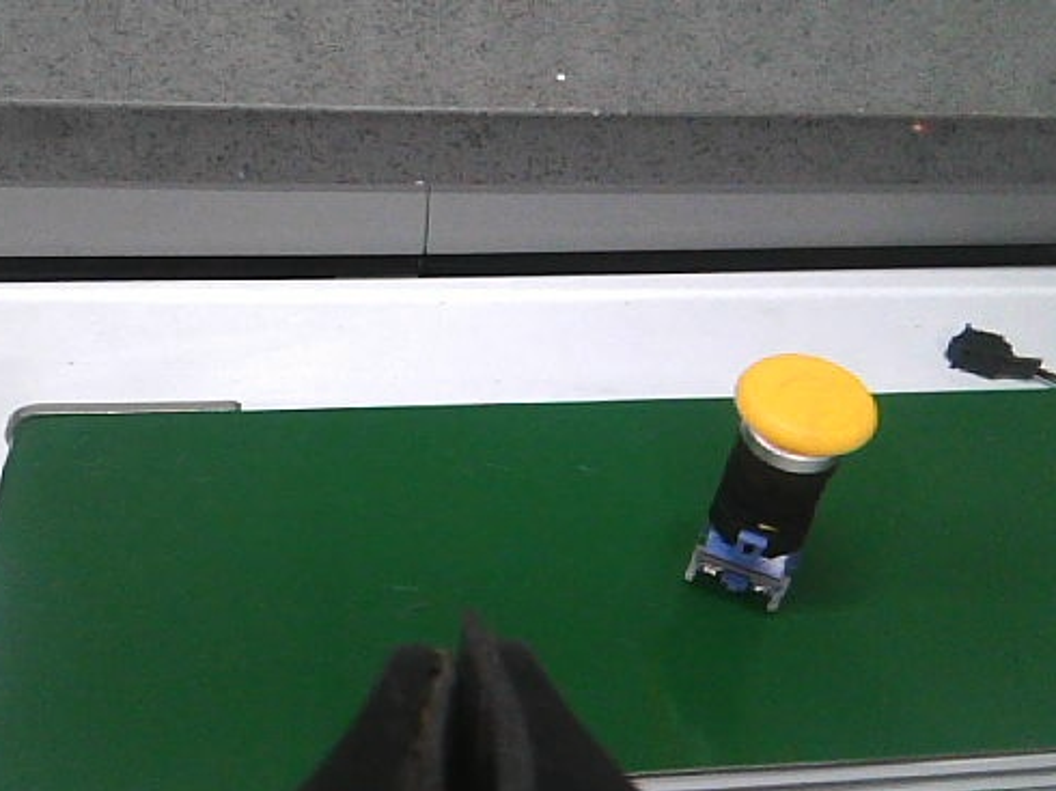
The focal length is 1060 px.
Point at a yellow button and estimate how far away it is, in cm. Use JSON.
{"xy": [804, 404], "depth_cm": 29.1}
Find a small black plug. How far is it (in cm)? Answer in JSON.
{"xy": [981, 354], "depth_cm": 52.8}
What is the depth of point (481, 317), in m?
0.535
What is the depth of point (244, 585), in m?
0.330
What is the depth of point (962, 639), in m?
0.334
